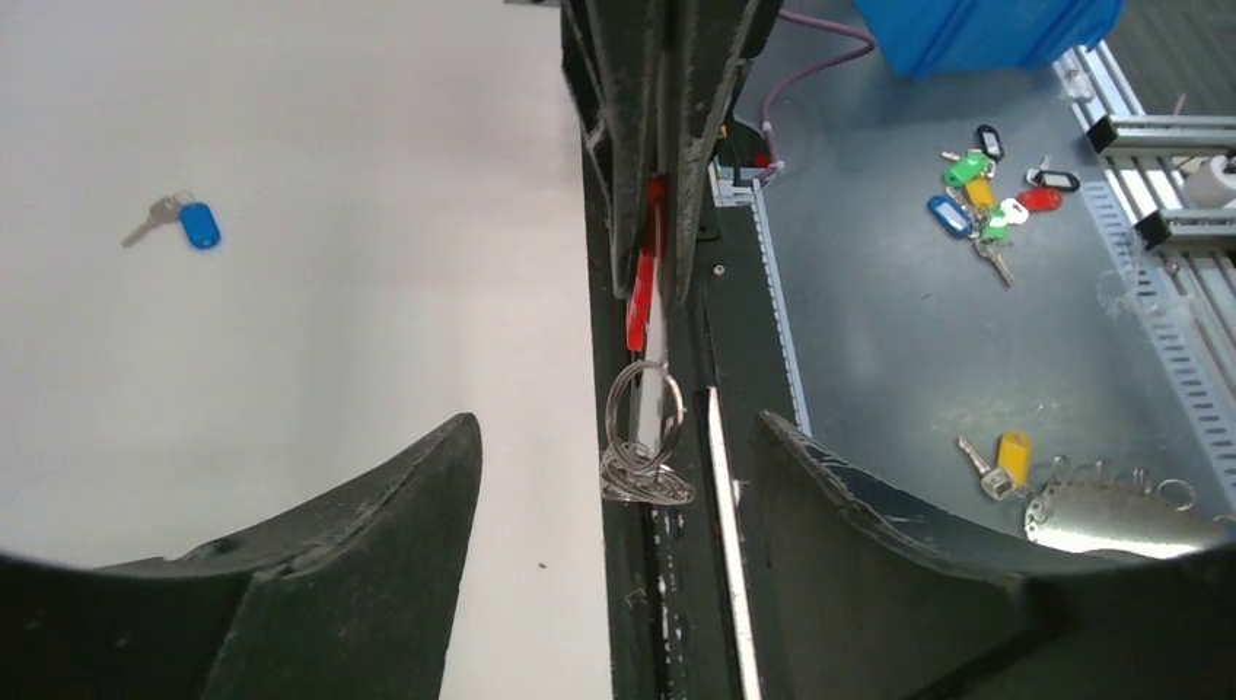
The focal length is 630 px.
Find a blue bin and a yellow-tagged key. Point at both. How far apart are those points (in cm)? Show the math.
Blue bin: pixel (937, 35), depth ≈ 60.9 cm
Yellow-tagged key: pixel (1015, 441), depth ≈ 49.2 cm
Offset across the image ≈ 38.1 cm
Depth offset = 60.9 - 49.2 = 11.7 cm
Distance = √(offset across the image² + depth offset²) = √(38.1² + 11.7²) = 39.9 cm
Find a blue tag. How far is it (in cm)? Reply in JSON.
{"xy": [198, 225], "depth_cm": 50.1}
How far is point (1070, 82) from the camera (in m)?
0.689
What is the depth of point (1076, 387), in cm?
52.1
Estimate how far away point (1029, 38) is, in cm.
64.6
